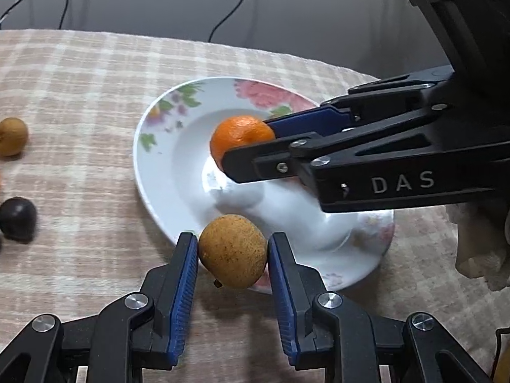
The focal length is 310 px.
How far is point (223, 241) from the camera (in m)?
0.11
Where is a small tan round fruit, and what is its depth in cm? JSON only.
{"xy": [232, 249], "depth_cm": 11.2}
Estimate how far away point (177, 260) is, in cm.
10.2
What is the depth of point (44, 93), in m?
0.22
